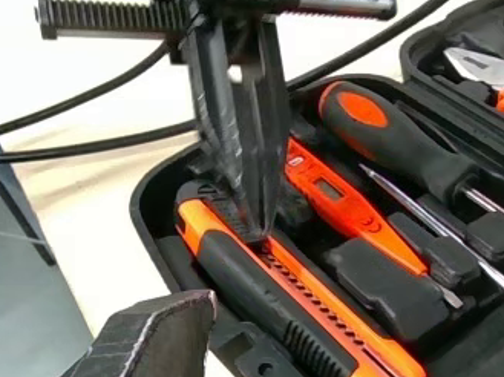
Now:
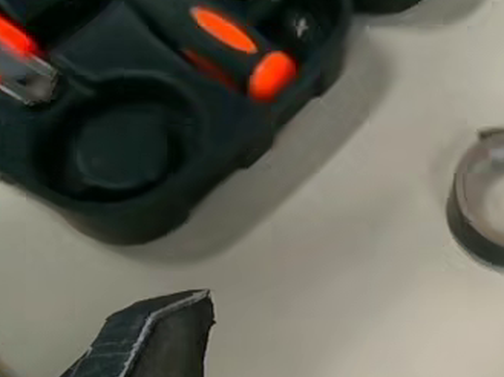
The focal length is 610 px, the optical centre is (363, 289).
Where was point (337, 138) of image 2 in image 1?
out of view
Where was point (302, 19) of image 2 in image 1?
out of view
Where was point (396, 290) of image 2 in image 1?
out of view
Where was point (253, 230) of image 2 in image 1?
out of view
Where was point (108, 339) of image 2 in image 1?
on the gripper
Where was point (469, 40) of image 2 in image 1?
out of view
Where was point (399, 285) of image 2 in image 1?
out of view
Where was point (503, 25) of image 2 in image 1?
out of view
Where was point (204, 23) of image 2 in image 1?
out of view
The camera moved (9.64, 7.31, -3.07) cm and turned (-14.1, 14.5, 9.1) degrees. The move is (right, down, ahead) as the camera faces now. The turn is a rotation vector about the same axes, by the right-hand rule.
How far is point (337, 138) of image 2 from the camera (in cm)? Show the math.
In image 1: out of view, so can't triangulate
Estimated depth ≈ 24.2 cm
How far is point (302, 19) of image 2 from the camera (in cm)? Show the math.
In image 1: out of view, so can't triangulate
Estimated depth ≈ 24.8 cm
